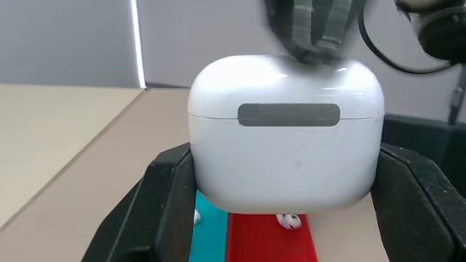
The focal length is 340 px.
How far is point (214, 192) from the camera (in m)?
0.091
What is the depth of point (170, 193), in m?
0.072
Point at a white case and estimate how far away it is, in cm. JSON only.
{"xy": [286, 131], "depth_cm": 8.3}
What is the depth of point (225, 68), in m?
0.084
